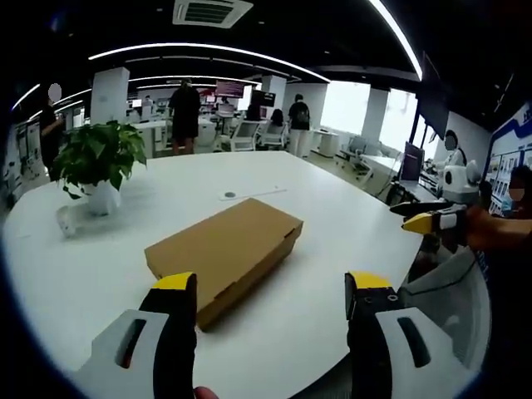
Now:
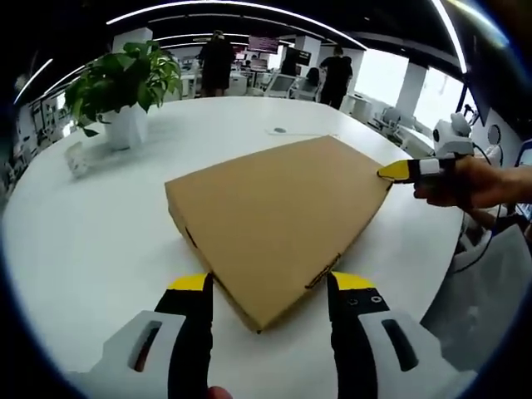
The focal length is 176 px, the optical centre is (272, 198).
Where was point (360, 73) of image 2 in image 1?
[324, 107]
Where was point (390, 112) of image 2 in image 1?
[356, 141]
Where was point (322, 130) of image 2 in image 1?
[271, 186]
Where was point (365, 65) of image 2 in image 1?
[328, 98]
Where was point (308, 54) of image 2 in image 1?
[273, 95]
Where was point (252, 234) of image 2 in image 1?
hidden
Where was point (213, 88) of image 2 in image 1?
[183, 138]
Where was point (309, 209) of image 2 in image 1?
[220, 280]
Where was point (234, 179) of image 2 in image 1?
[177, 260]
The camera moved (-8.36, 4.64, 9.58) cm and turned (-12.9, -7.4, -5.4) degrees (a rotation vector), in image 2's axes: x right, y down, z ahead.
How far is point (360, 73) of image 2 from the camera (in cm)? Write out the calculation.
Same point in image 1: (324, 107)
Lens distortion: too large to triangulate
Estimated depth: about 408.1 cm
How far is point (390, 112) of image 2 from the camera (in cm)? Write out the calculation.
Same point in image 1: (356, 141)
Lens distortion: too large to triangulate
Estimated depth: about 347.3 cm
